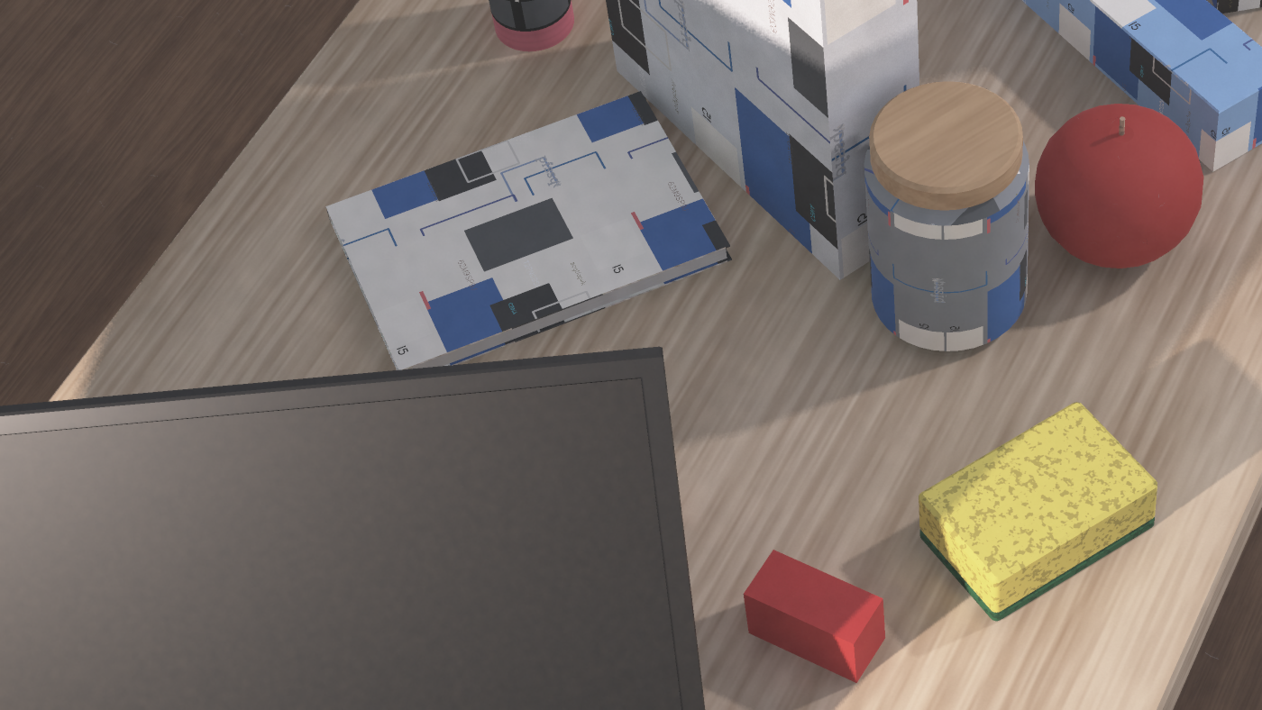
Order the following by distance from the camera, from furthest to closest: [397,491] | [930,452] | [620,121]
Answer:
[620,121] > [930,452] > [397,491]

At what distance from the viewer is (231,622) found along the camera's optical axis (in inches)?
41.05

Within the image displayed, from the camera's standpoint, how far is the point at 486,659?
1048 millimetres

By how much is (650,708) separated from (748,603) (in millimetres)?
87

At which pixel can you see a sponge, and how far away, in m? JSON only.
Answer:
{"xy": [1037, 510], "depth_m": 1.129}

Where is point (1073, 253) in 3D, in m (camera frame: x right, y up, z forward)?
(0.209, 0.048, 1.231)

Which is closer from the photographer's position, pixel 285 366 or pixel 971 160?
pixel 971 160

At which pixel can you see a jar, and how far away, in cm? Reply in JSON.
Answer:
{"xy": [947, 215], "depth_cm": 115.1}

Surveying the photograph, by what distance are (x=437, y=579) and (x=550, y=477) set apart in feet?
0.214

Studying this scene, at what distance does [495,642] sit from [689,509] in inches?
6.77

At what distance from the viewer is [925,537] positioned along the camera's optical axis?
1160 millimetres

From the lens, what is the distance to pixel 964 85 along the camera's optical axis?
3.857ft

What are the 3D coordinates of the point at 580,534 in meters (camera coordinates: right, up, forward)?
(-0.020, -0.071, 1.021)

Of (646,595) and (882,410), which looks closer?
(646,595)

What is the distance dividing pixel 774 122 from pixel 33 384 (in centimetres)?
107.4

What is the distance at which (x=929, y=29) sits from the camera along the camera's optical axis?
1362 millimetres

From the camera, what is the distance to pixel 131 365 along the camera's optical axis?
4.197 ft

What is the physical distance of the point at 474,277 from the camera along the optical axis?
1.275 meters

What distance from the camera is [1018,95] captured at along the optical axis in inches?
52.19
